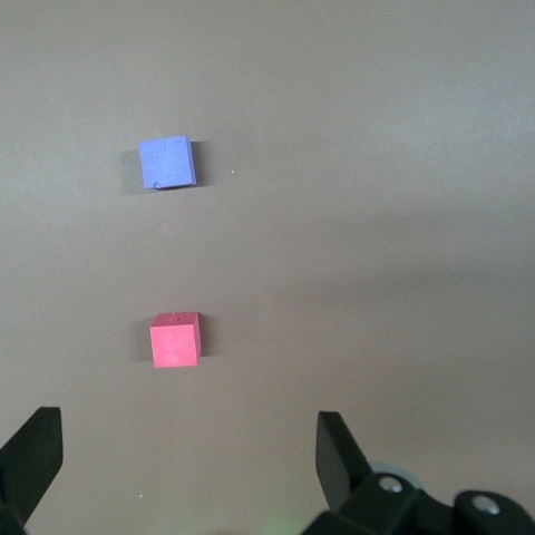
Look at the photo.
Q: Report the horizontal and vertical correction that brings the gripper in line with the purple-blue cube located at column 167, row 162. Measure in centimeters.
A: 5.3cm left; 16.6cm up
Q: Must the end effector translate rightward to align with the pinkish-red cube located at column 175, row 329? Return a boolean.
A: False
Q: fingertips to the pinkish-red cube located at column 175, row 329, forward component along the gripper's axis only (centimeters)?
A: Approx. 41.5cm
Q: How far in front of the tool tip does the purple-blue cube located at column 167, row 162 sit along the approach axis, ignoring sideways offset (centimeters)?
A: Approx. 39.4cm
